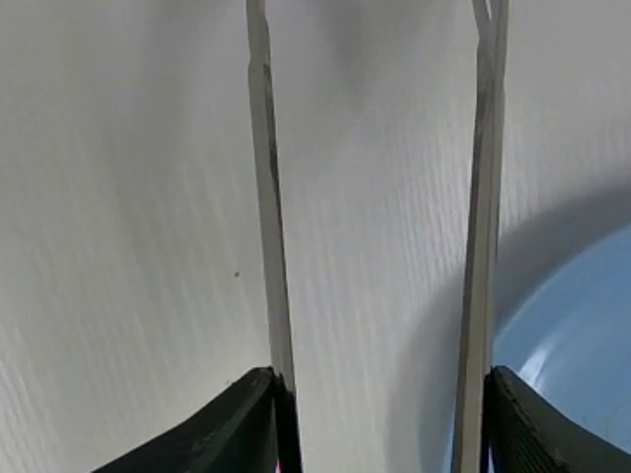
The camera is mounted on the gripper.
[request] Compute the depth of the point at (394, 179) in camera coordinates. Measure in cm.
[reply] The point at (394, 179) sits about 23 centimetres away.
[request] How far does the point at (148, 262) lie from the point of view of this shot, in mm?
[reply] Estimated at 227 millimetres.
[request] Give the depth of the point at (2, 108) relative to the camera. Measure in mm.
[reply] 213 millimetres from the camera.
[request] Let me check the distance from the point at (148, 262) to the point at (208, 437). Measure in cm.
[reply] roughly 13 centimetres
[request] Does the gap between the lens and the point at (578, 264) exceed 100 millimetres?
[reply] yes
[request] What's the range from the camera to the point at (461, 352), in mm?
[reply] About 247 millimetres from the camera.
